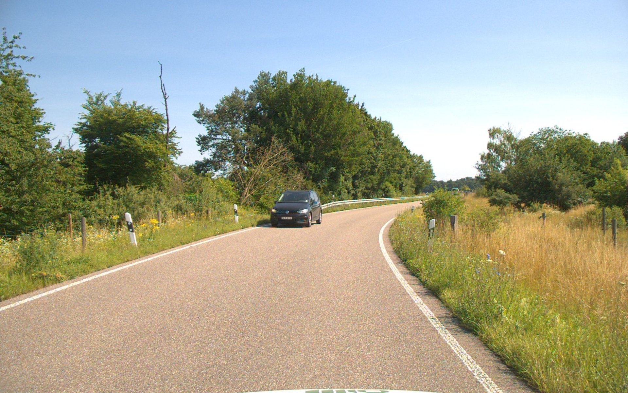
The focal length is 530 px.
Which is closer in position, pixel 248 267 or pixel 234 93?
pixel 248 267

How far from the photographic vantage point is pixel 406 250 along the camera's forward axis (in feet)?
42.7

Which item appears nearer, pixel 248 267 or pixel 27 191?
pixel 248 267

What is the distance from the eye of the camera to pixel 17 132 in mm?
24159

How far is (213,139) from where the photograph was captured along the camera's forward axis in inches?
1940

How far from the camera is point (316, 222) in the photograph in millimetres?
26881

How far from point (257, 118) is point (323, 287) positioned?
42.7 m

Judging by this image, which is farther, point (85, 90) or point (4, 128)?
point (85, 90)

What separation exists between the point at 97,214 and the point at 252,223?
800 cm

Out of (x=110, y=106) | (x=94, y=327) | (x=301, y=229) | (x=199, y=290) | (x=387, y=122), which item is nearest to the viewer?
(x=94, y=327)

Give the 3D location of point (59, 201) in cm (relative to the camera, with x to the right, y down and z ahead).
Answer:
(-1149, 37, 2336)

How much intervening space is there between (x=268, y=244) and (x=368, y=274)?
599 cm

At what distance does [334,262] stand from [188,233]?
316 inches

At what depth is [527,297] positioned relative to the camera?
7.81 meters

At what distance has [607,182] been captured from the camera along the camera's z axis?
29790 millimetres

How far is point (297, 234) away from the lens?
19.4 meters

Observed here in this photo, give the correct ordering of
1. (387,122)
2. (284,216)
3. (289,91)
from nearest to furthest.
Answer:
(284,216)
(289,91)
(387,122)

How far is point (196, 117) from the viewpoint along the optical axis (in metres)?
50.3

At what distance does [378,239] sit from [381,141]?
45.9 meters

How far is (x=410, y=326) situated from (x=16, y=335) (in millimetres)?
4245

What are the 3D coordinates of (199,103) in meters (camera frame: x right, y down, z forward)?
(-11.39, -8.14, 50.31)

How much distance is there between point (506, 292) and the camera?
6650 mm

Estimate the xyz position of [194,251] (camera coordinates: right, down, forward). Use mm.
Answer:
(-3175, 1414, 13464)
